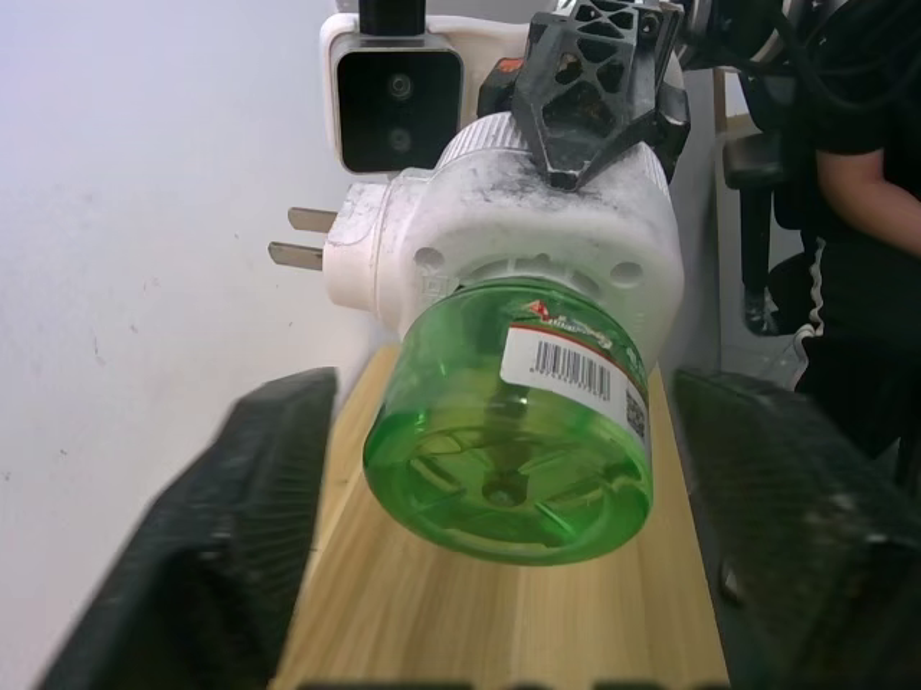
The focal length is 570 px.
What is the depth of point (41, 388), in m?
0.32
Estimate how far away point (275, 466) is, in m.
0.07
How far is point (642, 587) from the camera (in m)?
0.30
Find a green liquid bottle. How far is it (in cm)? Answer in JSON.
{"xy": [507, 449], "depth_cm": 8.4}
